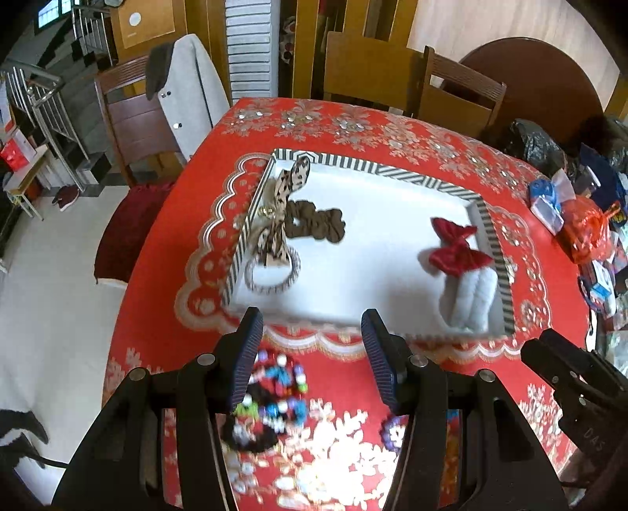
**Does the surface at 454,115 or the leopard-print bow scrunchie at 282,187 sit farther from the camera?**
The surface at 454,115.

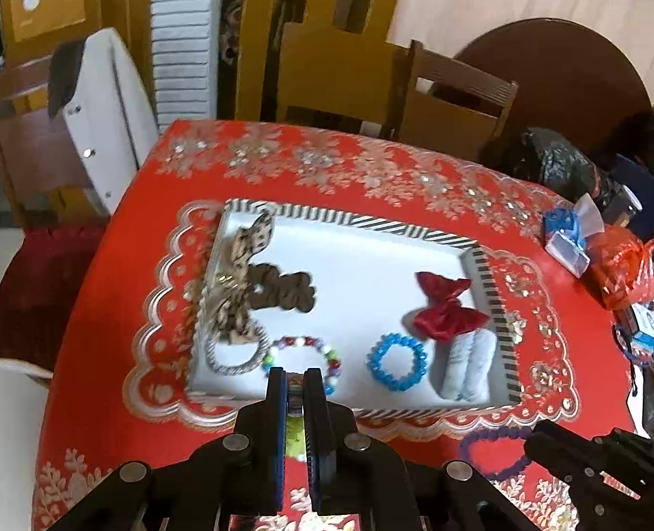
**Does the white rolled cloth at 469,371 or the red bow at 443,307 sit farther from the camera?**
The red bow.

